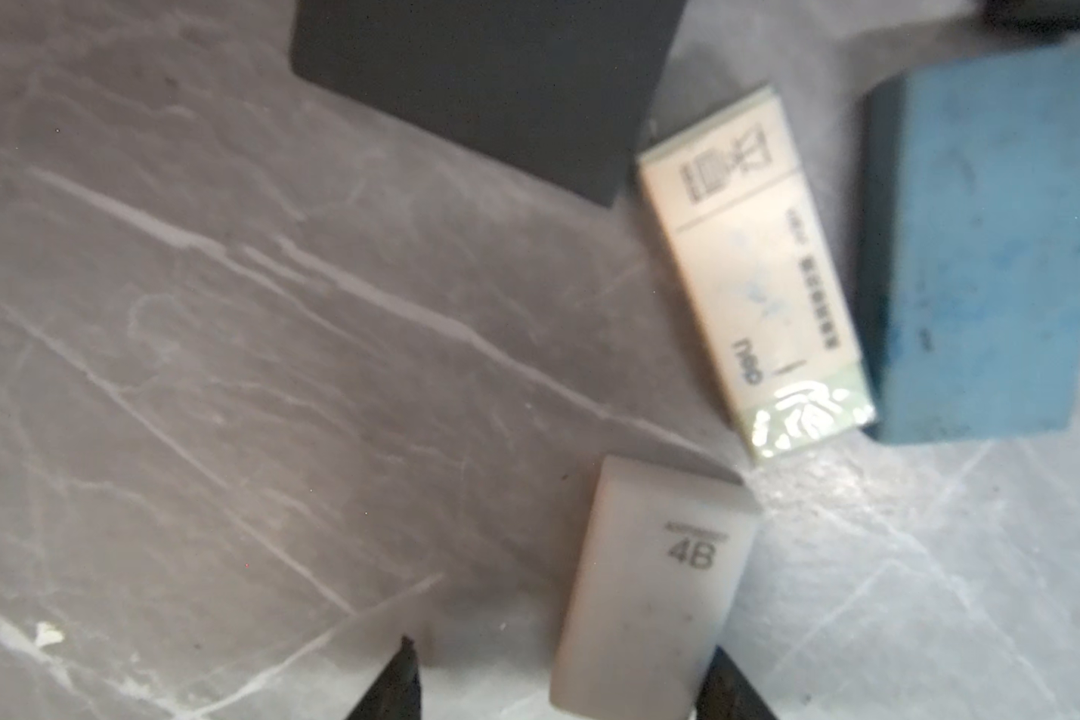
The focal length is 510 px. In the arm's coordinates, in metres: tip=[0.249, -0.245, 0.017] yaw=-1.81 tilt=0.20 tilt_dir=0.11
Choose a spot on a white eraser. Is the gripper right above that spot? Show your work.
White eraser: pixel (653, 602)
Spot straight below the gripper: (561, 675)
Error right in the image ~ 0.015 m
Error up in the image ~ 0.022 m
Image right, in the arm's axes = (cos(yaw), sin(yaw)) = (cos(-1.81), sin(-1.81)) = (-0.237, -0.972)
Image up, in the arm's axes = (-sin(yaw), cos(yaw)) = (0.972, -0.237)
Move = error right * image right + error up * image up = 0.015 * (-0.237, -0.972) + 0.022 * (0.972, -0.237) = (0.018, -0.020) m
Goal = tip + move = (0.249, -0.245) + (0.018, -0.020) = (0.267, -0.265) m
Length of the move = sqrt(0.018**2 + (-0.020)**2) = 0.027 m
Lined up (within 0.02 m)? 0.027 >= 0.02, so no
